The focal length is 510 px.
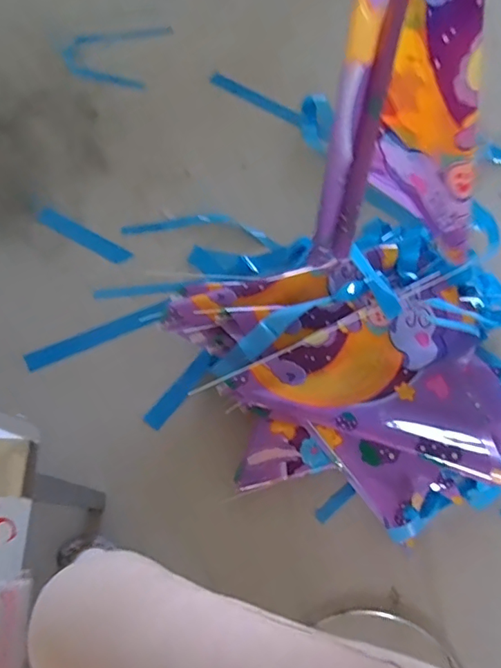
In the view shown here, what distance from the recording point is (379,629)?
2.755 ft

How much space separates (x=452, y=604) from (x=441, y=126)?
770 mm

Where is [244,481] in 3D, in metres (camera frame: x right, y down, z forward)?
(-0.010, 0.259, 0.896)

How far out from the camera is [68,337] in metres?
1.02

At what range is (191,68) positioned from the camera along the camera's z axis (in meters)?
1.30

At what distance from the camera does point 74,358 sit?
943mm

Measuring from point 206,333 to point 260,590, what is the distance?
0.46 m

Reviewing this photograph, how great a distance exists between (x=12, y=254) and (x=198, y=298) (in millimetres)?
447

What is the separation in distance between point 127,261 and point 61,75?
574mm

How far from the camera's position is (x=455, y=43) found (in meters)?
0.40

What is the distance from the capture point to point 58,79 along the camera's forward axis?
4.179 ft

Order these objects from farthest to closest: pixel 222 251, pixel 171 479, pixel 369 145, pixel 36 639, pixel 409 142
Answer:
pixel 222 251 → pixel 171 479 → pixel 409 142 → pixel 369 145 → pixel 36 639

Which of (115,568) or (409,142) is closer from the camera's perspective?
(115,568)

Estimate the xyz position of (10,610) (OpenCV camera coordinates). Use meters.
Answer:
(-0.217, 0.249, 0.461)

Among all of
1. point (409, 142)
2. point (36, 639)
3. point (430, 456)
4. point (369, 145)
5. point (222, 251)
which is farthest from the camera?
point (222, 251)

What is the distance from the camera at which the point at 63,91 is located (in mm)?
1246

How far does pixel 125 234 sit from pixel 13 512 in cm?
73.1

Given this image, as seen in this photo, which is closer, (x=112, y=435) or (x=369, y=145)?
(x=369, y=145)

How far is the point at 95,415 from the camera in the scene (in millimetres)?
919

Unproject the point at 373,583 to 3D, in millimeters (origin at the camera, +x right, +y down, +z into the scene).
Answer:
(212, 430, 882)

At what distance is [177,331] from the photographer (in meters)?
0.94

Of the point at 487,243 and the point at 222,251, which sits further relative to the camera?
the point at 222,251

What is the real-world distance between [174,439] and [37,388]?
26.5 cm
